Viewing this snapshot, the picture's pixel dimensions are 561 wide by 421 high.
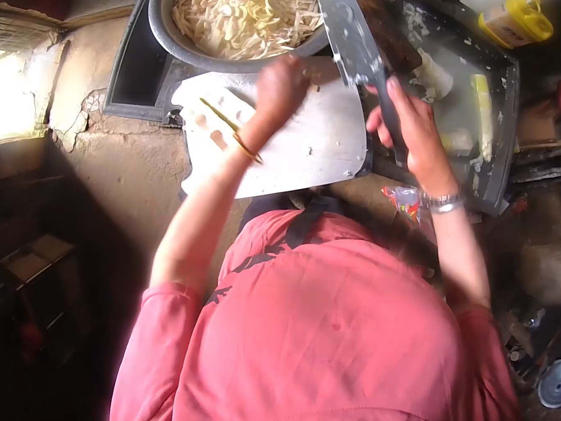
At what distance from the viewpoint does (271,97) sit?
31.3 cm

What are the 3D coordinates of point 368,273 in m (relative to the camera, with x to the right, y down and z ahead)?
(0.086, 0.061, 0.234)

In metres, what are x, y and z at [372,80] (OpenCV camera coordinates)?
(0.119, -0.168, 0.283)

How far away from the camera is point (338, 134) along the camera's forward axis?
488 millimetres

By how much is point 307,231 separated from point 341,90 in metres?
0.313

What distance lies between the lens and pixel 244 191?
1.629 ft

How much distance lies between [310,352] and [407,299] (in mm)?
98

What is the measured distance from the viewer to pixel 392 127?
290mm

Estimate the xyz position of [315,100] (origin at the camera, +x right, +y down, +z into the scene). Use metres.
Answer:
(0.070, -0.222, 0.476)

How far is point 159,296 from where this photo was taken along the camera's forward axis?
23.5cm

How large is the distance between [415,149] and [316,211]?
187 millimetres

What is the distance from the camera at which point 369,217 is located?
139.8 centimetres

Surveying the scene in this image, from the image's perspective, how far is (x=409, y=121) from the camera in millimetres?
262

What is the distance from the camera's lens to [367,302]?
0.198 meters

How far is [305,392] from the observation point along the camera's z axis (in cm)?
13.8

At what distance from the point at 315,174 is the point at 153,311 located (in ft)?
1.261
